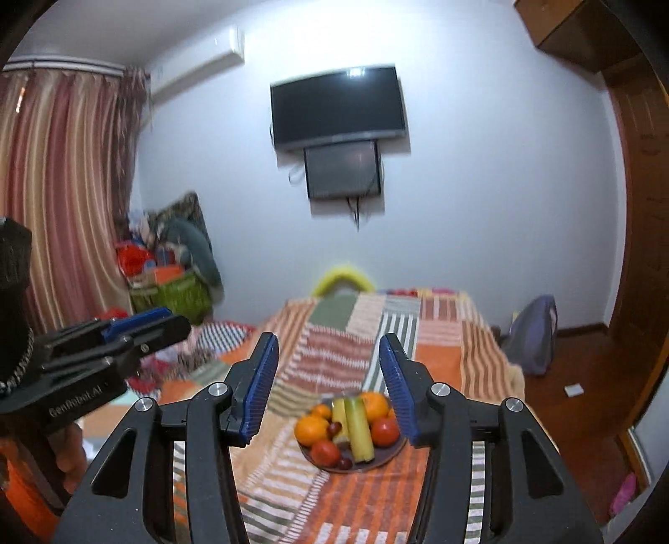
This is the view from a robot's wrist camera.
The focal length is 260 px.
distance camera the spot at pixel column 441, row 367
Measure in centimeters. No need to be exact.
Roughly 52 cm.

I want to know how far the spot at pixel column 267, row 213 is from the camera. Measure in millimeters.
Looks like 1507 mm.

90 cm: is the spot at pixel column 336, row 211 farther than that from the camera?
Yes

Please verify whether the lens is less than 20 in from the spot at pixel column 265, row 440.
Yes

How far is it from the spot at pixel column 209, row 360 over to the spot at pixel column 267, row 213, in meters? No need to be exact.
I'd say 0.94 m.

